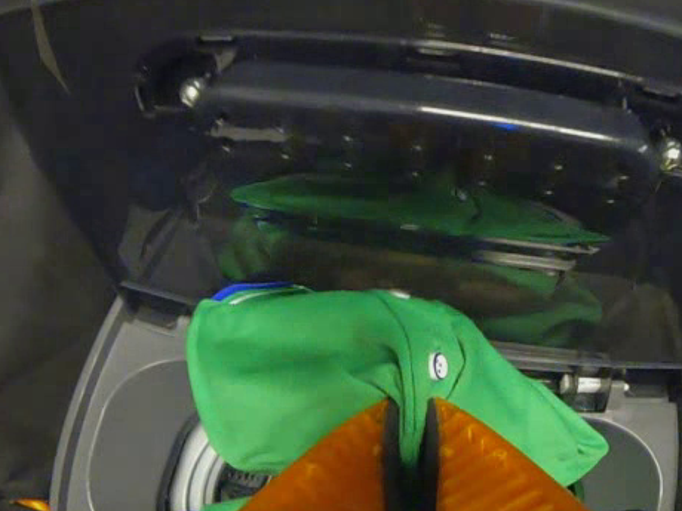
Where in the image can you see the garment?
[338,371]

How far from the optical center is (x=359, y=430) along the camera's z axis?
0.13 metres

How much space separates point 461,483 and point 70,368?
78.7cm

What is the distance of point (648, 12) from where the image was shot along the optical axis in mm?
462

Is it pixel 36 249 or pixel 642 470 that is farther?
pixel 36 249

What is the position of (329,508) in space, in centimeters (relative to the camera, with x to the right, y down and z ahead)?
(-0.5, 6.3, 9.2)

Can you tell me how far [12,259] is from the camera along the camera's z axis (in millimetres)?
544

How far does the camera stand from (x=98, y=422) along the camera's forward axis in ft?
0.80

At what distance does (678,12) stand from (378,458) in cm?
68.7

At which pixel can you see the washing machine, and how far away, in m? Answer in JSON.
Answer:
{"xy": [116, 436], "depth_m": 0.248}

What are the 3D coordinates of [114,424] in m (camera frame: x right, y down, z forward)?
(-0.137, 0.116, 0.250)

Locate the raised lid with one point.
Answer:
(444, 97)

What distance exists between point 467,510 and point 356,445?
0.131 ft

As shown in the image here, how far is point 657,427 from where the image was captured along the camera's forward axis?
23.3 cm

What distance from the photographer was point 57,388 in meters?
0.69

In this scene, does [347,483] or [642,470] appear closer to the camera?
[347,483]

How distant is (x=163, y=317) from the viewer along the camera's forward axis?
0.954 ft

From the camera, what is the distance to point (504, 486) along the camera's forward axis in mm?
94

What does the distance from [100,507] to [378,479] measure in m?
0.22
